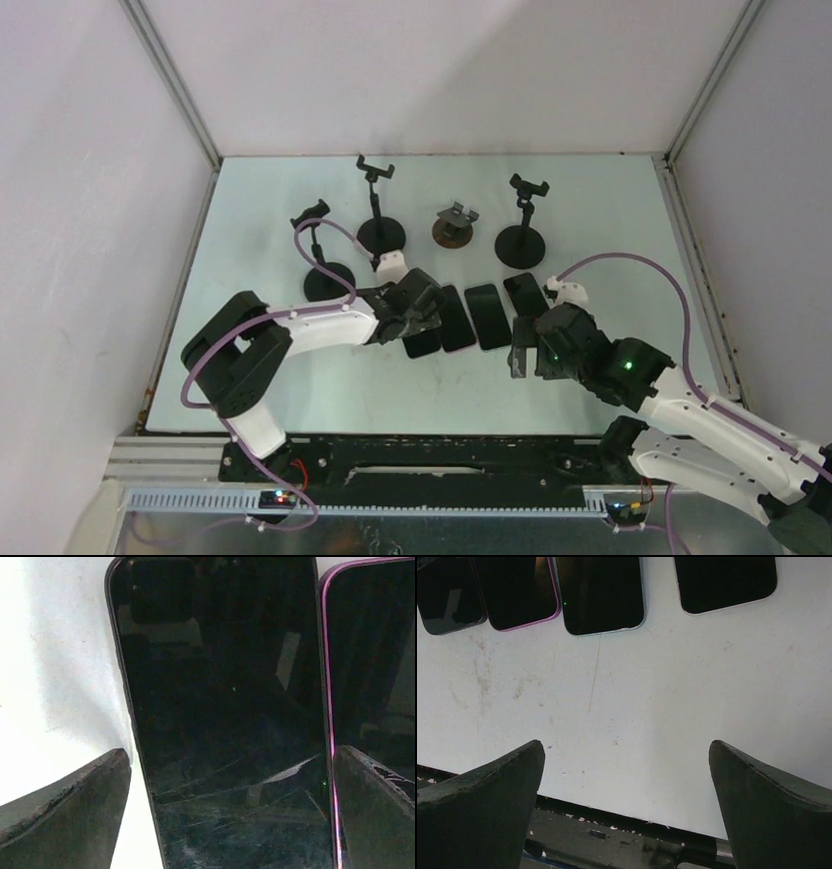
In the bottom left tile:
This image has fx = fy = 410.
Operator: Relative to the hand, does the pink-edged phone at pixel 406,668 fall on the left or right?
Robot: right
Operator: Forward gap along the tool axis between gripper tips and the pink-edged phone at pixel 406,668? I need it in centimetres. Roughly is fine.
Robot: 3 cm
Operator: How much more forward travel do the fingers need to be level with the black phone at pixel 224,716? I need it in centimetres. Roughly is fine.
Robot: 1 cm
